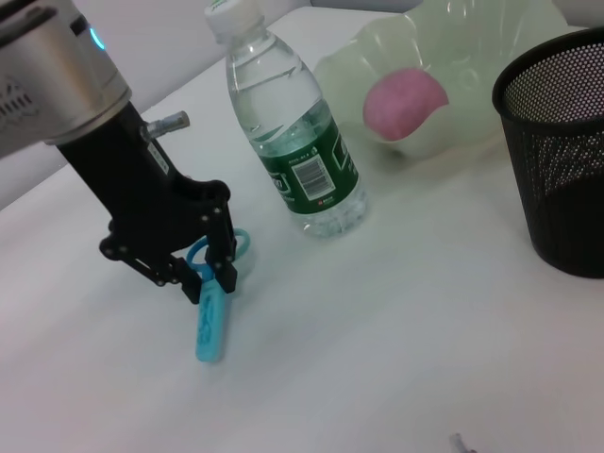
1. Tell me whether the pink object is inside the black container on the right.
No, the pink object is in the pale green dish, not in the black container.
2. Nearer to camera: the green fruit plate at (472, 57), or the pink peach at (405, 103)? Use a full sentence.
In the comparison between the green fruit plate at (472, 57) and the pink peach at (405, 103), the closer to the camera is the pink peach.
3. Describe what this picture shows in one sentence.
A black and silver robotic gripper is over a small blue item on a white table, with a green-labeled water bottle, a pale green dish holding a pink object, and a black mesh container nearby.
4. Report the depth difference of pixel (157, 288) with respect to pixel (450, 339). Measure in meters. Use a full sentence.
Compared with pixel (450, 339), pixel (157, 288) is farther from the lens by 0.16 metres.
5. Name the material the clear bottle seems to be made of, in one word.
Plastic
